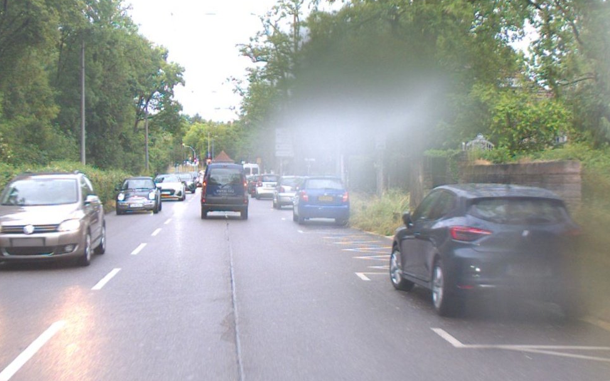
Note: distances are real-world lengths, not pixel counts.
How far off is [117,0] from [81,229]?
63125 millimetres

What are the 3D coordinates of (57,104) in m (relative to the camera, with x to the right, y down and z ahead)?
(-19.13, -6.29, 77.27)

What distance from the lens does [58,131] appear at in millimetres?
72553

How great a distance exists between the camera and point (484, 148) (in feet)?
124

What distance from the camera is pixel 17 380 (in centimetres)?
744

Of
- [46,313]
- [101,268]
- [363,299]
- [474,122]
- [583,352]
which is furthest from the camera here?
[474,122]

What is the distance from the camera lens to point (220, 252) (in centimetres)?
1975

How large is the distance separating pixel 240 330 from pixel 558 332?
3265 millimetres

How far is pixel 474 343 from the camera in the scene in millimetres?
9546

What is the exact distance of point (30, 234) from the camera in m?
16.9

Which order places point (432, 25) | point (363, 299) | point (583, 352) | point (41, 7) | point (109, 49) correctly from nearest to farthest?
point (583, 352)
point (363, 299)
point (432, 25)
point (41, 7)
point (109, 49)

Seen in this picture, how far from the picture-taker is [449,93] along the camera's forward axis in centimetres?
5225

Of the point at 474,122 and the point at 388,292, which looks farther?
the point at 474,122

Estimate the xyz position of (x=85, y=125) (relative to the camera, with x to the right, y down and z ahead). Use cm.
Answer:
(-1598, -455, 7300)

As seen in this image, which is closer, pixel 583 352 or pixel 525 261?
pixel 583 352

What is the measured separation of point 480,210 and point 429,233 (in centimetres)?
61

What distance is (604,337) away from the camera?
33.6ft

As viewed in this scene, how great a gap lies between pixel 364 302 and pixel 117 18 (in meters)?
68.2

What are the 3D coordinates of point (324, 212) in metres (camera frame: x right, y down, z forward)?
(0.59, 0.63, 31.59)

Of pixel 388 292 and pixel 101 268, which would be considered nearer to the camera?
pixel 388 292

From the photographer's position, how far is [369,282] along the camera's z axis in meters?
14.9

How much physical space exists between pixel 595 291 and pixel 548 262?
77 centimetres

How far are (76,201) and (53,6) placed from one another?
35.9m
